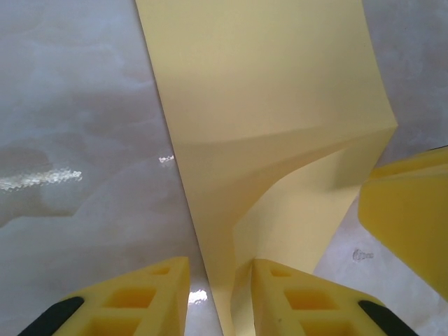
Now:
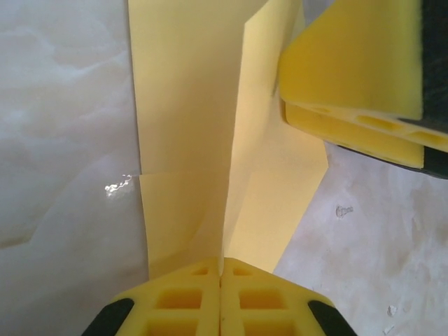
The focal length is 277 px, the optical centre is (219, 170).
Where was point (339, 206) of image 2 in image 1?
[358, 250]
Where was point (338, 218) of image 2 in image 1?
[354, 261]
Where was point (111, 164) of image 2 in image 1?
[148, 167]
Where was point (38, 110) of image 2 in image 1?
[100, 112]
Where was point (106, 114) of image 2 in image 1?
[153, 124]
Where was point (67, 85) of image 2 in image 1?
[127, 94]
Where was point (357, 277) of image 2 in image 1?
hidden
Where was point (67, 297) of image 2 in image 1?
[90, 266]
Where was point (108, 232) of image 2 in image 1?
[133, 223]
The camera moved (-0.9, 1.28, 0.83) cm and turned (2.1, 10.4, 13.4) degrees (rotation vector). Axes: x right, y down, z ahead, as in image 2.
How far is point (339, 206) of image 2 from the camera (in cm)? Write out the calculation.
Same point in image 1: (358, 250)
Lens distortion: small
Without the rotation = (358, 250) rotated by (-2.1, -10.4, -13.4) degrees = (315, 228)
Parallax in x = 315 − 339 = -24 px
Pixels from centre = 315 − 219 = 96 px
Depth = (focal length × move right − pixels from centre × move ahead) ÷ parallax = (277 × (-0.9) − 96 × 0.83) ÷ (-24) = (-249.3 − 79.68) ÷ (-24) = -328.98 ÷ (-24) = 13.7 cm
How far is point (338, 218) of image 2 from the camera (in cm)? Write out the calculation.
Same point in image 1: (354, 261)
Lens distortion: small
Without the rotation = (354, 261) rotated by (-2.1, -10.4, -13.4) degrees = (315, 239)
Parallax in x = 315 − 338 = -23 px
Pixels from centre = 315 − 219 = 96 px
Depth = (focal length × move right − pixels from centre × move ahead) ÷ parallax = (277 × (-0.9) − 96 × 0.83) ÷ (-23) = (-249.3 − 79.68) ÷ (-23) = -328.98 ÷ (-23) = 14.3 cm
